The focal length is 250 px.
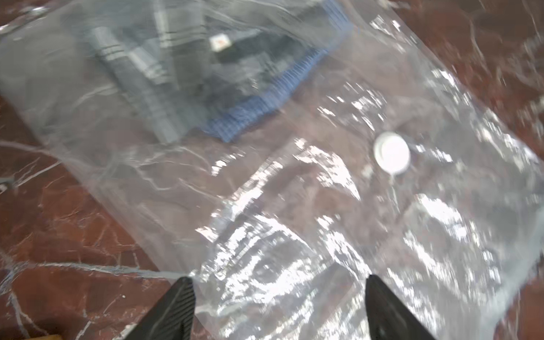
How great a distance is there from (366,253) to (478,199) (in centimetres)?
20.2

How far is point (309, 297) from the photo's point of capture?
313 millimetres

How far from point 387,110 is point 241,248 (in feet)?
0.95

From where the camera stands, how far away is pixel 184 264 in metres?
0.30

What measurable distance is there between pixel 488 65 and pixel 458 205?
10.27 inches

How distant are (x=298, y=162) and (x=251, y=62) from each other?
0.14 metres

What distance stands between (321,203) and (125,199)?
24.4 centimetres

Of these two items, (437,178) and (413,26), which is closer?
(437,178)

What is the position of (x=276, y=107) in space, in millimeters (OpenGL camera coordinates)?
(8, 84, -347)

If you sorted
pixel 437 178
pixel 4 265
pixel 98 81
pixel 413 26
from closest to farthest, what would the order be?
pixel 4 265 < pixel 98 81 < pixel 437 178 < pixel 413 26

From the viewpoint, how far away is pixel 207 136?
33.1 cm

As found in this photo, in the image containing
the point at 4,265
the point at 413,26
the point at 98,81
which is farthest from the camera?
the point at 413,26

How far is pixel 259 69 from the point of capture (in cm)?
32.0

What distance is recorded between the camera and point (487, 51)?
0.42 m

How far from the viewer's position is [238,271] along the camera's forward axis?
1.008ft

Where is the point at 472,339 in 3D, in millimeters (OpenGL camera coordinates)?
(265, -207, -329)

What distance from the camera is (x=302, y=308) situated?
30.9 cm

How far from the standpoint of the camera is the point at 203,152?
0.33 m

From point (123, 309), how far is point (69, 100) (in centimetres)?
24.7

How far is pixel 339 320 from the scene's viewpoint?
312 millimetres

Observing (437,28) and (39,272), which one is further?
(437,28)

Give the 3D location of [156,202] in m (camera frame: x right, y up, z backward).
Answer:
(-0.140, -0.036, -0.309)

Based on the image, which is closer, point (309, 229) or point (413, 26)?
point (309, 229)
